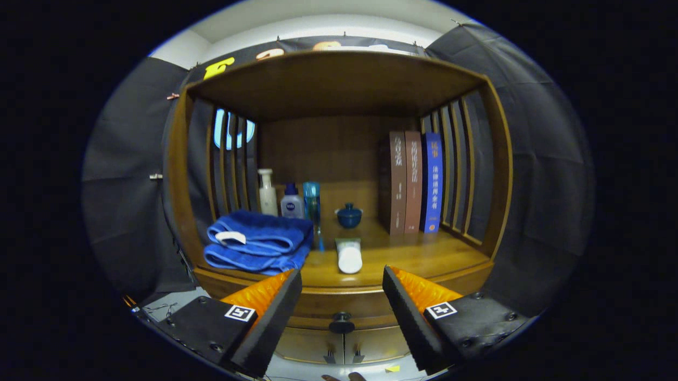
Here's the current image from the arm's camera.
**Question:** Can you tell how far the small bottle at (292, 202) is from the camera?
[A] 453 mm [B] 302 mm [C] 681 mm
**Answer:** A

**Question:** What is the true 3D distance from the white pump bottle at (267, 191) to the spot at pixel (359, 219)?
[A] 154 mm [B] 94 mm [C] 253 mm
**Answer:** C

**Question:** As seen in the photo, which lies farther from the camera: the white tube at (349, 256) or the white pump bottle at (267, 191)?
[A] the white tube [B] the white pump bottle
**Answer:** B

**Question:** If I'm looking through this camera, how far away is the small blue lidded cup at (348, 215)?
[A] 439 mm [B] 650 mm
**Answer:** A

